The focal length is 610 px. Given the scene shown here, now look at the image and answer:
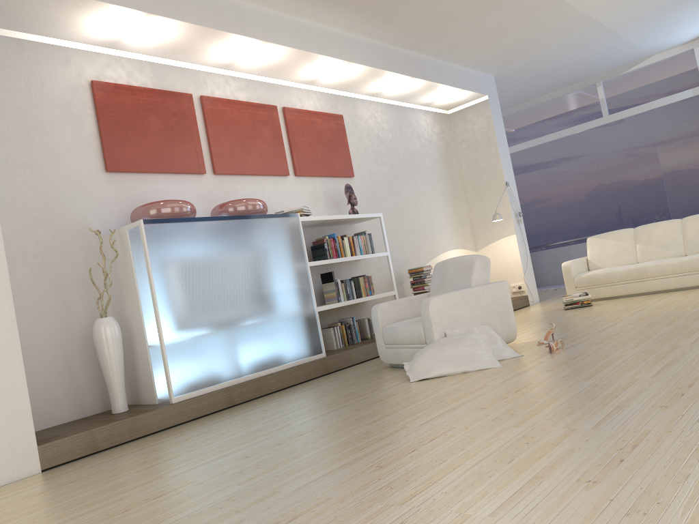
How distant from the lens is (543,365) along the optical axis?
413 centimetres

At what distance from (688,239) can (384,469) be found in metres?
6.62

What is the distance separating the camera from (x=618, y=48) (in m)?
9.20

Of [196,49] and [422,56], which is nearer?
[196,49]

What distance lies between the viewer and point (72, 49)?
16.7 feet

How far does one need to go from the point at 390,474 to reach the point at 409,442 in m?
0.43

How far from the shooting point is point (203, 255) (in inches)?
193

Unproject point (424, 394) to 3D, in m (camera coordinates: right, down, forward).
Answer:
(0.49, 0.85, 3.91)

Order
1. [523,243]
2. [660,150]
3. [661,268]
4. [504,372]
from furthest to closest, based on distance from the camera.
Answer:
[660,150] > [523,243] > [661,268] > [504,372]

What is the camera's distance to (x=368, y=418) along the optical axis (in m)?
3.51

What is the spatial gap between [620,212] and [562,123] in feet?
8.88

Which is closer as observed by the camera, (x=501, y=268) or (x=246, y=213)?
(x=246, y=213)

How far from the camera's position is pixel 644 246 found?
7912 millimetres

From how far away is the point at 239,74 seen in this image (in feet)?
21.2

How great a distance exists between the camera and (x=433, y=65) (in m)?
8.09

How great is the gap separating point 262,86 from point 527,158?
34.2 ft

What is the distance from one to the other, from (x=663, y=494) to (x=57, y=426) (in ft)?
13.4

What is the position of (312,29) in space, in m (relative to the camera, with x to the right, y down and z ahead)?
(-0.38, -2.44, 6.36)

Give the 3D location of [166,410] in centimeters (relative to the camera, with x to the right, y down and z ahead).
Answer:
(-133, 108, 440)

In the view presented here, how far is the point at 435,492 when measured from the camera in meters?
2.13

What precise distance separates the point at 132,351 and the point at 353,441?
247cm

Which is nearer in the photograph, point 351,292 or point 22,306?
point 22,306

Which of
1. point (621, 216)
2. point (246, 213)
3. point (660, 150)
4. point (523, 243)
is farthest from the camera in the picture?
point (621, 216)
